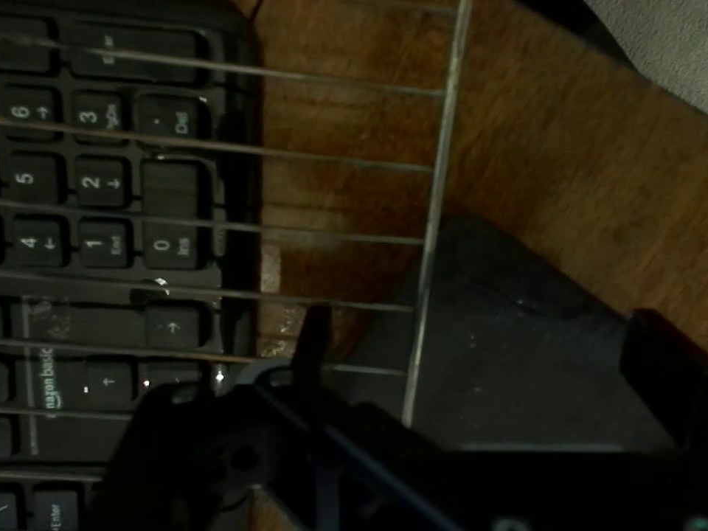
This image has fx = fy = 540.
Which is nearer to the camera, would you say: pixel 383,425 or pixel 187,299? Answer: Pixel 383,425.
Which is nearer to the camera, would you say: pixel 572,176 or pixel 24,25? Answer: Pixel 24,25.
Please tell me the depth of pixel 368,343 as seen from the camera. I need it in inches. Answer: 8 inches.
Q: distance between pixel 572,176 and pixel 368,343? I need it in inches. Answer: 4 inches.
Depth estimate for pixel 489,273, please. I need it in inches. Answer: 7 inches.
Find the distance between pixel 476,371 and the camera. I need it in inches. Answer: 7 inches.
